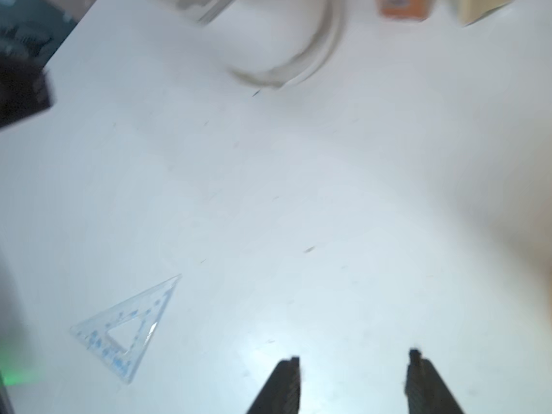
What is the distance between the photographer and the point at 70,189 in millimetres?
395

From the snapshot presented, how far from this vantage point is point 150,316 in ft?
1.016

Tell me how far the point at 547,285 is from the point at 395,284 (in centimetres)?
9.3

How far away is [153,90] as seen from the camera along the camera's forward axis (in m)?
0.369

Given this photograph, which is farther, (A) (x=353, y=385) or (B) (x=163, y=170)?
(B) (x=163, y=170)

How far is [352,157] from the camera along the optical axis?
0.245 metres

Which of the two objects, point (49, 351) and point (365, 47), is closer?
point (365, 47)

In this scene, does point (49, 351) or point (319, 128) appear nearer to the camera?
point (319, 128)

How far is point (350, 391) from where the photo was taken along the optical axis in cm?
21.6

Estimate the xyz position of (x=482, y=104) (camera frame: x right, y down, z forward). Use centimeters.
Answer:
(14.7, -6.8, 20.4)

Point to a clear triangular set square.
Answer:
(128,329)

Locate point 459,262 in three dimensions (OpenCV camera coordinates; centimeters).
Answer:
(12.0, 3.5, 19.5)

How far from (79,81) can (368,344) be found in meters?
0.422

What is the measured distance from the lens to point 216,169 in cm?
30.7

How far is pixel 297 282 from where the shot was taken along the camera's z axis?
24.9 cm

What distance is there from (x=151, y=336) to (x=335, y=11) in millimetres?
303

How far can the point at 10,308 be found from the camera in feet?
1.298

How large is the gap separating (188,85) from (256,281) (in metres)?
0.198
